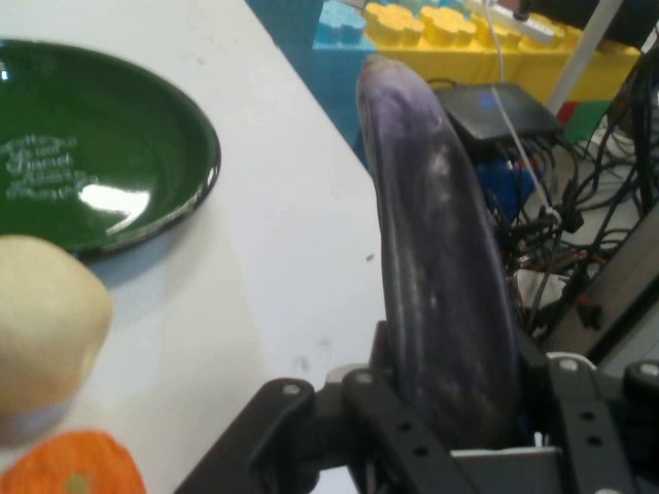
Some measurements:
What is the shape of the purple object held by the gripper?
It is long and slightly curved, with rounded ends and a wider lower part.
Does the orange fruit near 72,468 fall at a range of less than 10 centimetres from the camera?
no
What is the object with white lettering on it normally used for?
Serving or holding food
For the log: distance between the green plate near 154,201 and the yellow potato near 41,320?
16.4 centimetres
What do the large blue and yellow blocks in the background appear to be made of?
Plastic
camera distance: the eggplant near 437,257 less than the yellow potato near 41,320?
yes
